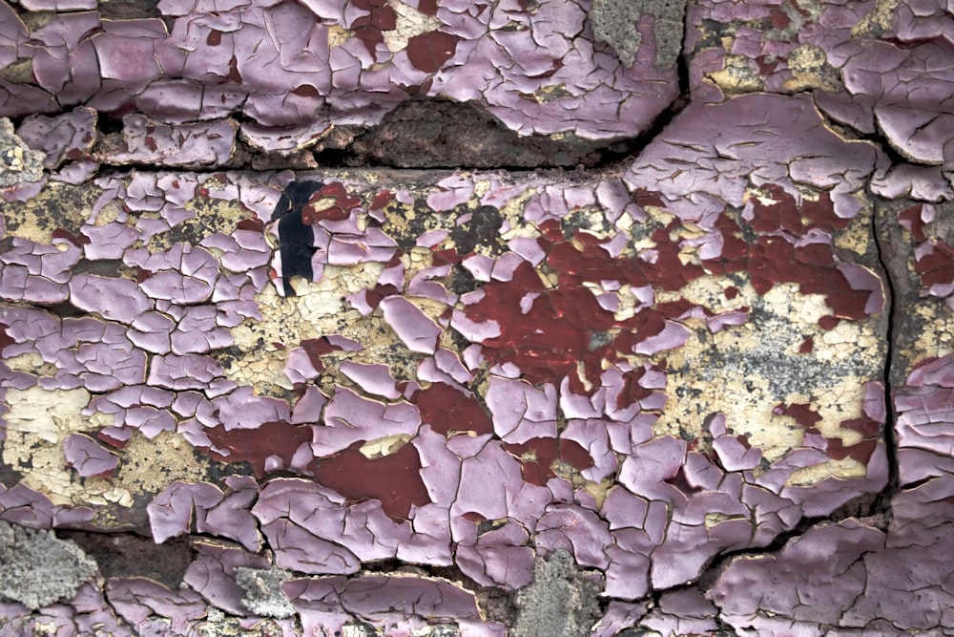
- I need the length of the black paint mark.
Options: 4.6 centimeters | 2.1 centimeters | 22.3 centimeters | 10.2 centimeters
- 2.1 centimeters
- how wide would u say the black paint mark is
Measure in centimeters.
- 0.6 centimeters.
- What is the distance between the camera and the black paint mark?
Options: 18.3 centimeters | 8.7 centimeters | 4.1 centimeters
- 18.3 centimeters
